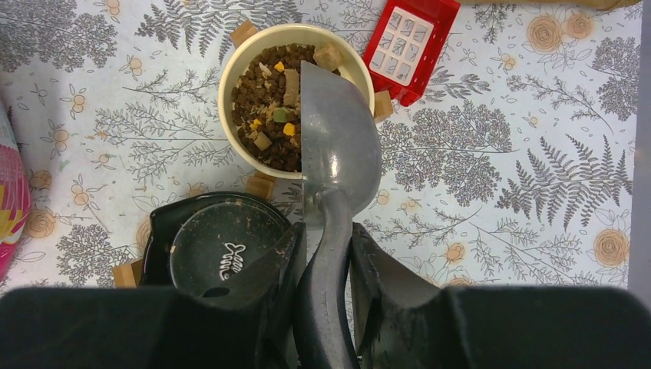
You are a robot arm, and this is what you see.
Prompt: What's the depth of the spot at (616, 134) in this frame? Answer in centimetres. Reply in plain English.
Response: The camera is separated from the spot at (616, 134) by 35.4 cm.

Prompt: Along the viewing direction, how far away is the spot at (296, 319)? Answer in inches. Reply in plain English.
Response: The distance from the camera to the spot at (296, 319) is 3.8 in.

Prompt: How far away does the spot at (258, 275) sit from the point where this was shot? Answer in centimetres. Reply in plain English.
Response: The spot at (258, 275) appears at a camera distance of 8.6 cm.

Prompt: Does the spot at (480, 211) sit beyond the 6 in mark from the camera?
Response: Yes.

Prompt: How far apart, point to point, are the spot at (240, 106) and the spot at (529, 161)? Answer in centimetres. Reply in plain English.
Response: A straight line from the spot at (240, 106) to the spot at (529, 161) would be 29.5 cm long.

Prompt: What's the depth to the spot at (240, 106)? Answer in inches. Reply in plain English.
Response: In camera coordinates, the spot at (240, 106) has a depth of 11.3 in.

